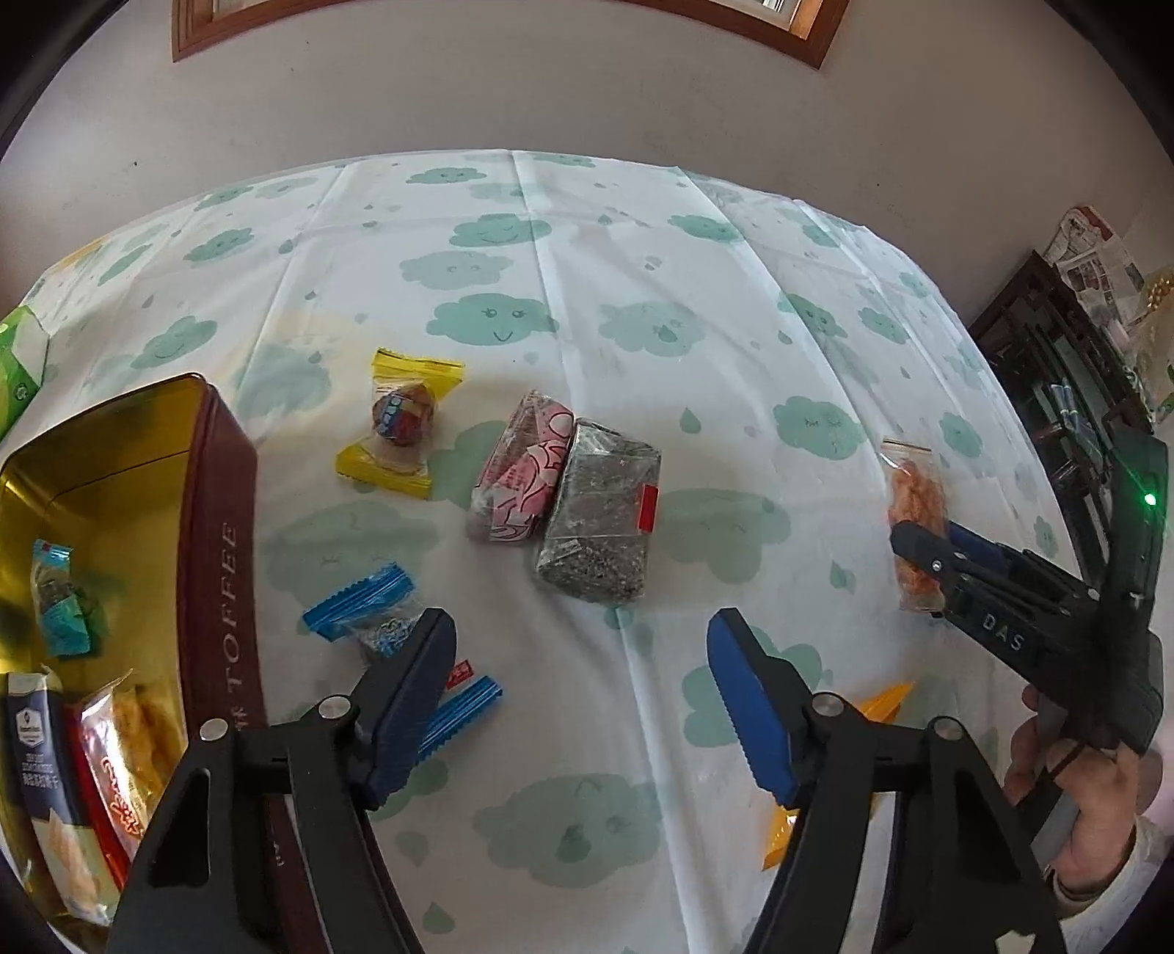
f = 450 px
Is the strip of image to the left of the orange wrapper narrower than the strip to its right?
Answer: no
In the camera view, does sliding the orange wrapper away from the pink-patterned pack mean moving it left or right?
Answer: right
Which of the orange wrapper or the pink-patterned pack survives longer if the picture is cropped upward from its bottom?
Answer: the pink-patterned pack
